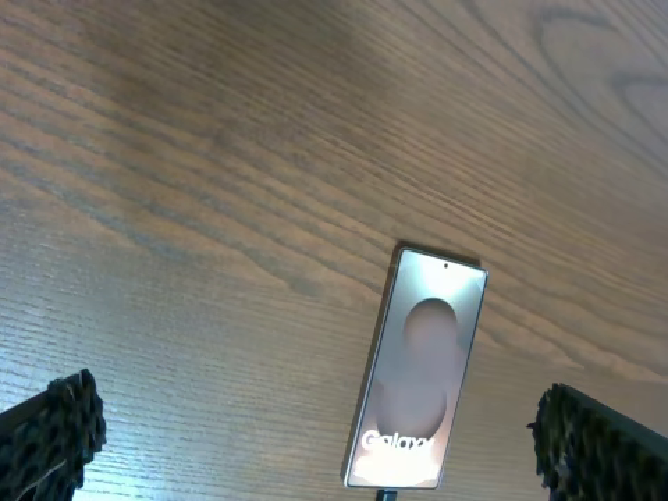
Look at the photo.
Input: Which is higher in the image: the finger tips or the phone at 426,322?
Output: The phone at 426,322
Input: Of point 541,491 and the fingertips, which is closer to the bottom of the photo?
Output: Point 541,491
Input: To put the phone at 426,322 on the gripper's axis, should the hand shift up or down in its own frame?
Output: Down
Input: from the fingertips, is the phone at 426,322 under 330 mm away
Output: Yes
